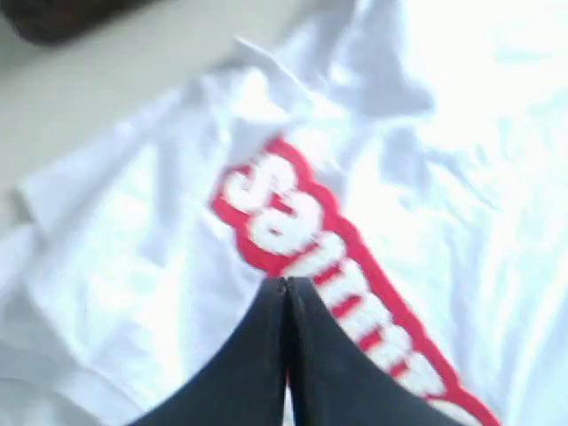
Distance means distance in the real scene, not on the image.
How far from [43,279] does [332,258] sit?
179mm

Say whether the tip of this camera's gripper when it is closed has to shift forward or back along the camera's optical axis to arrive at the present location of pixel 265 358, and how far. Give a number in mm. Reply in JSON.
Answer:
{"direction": "back", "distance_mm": 42}

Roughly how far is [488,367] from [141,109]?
0.28 meters

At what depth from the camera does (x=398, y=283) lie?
279 mm

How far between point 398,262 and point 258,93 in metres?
0.14

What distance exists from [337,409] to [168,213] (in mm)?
235

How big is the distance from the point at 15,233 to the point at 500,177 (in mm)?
314

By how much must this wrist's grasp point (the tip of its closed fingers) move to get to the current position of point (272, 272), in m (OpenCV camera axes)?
(-0.008, 0.018, 0.156)

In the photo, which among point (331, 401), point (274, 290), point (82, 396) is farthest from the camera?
point (82, 396)

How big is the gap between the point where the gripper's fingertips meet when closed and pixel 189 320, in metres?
0.17

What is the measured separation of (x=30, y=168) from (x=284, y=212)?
16.8 cm

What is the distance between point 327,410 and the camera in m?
0.06

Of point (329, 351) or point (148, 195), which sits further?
point (148, 195)

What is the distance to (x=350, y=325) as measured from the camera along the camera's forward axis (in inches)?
10.73

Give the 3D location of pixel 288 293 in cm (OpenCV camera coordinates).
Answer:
(0.2, 2.4, 10.4)

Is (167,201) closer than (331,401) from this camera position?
No

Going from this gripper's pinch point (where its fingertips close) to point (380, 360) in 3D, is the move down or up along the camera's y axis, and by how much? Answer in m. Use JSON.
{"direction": "down", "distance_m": 0.071}

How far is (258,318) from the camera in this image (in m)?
0.09

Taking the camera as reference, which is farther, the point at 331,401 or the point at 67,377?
the point at 67,377

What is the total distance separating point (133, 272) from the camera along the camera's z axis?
0.27 m

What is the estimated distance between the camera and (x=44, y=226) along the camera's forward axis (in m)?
0.28

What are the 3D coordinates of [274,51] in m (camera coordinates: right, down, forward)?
(-0.005, -0.097, 0.300)

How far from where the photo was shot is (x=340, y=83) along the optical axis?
0.29 metres

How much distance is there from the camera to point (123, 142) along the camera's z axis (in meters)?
0.29

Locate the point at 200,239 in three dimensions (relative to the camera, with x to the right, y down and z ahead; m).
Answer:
(-0.052, 0.029, 0.278)

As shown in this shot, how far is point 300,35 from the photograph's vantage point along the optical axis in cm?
30.2

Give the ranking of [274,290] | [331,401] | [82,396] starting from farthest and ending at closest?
[82,396] > [274,290] > [331,401]
